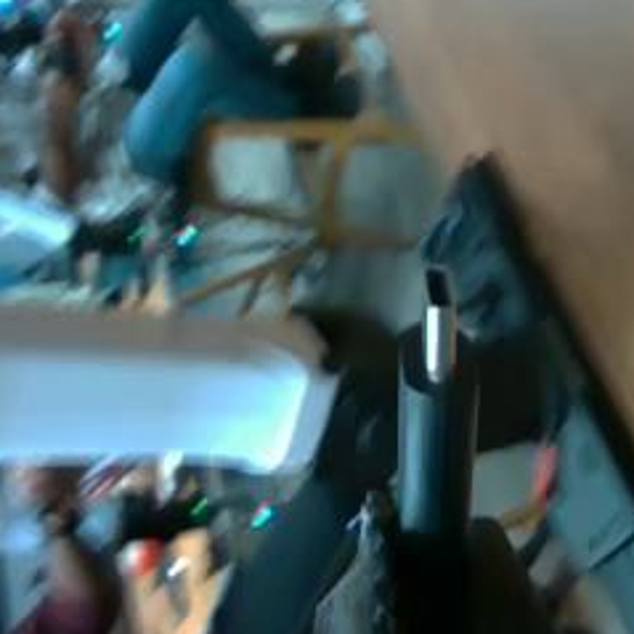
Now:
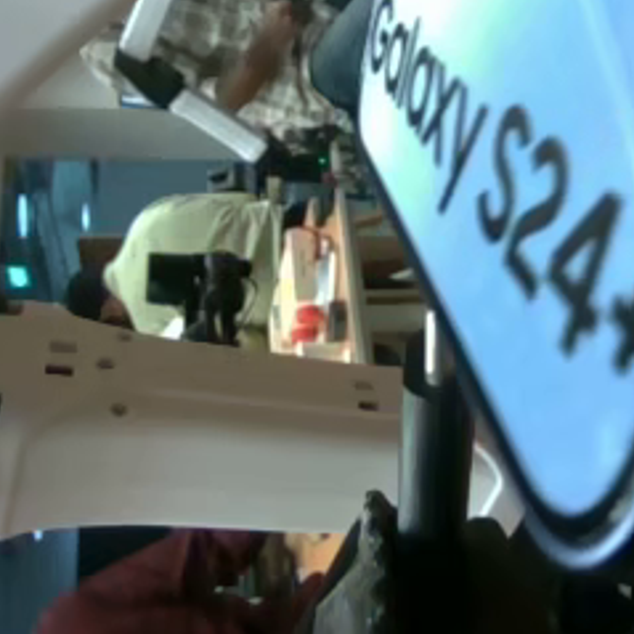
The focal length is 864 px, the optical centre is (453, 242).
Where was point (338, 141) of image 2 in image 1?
[153, 213]
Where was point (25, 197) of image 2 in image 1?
out of view
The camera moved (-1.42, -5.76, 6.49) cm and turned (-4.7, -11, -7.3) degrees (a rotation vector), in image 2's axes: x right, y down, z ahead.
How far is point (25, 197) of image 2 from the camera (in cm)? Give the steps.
Same point in image 1: out of view, so can't triangulate
Depth ~ 399.5 cm
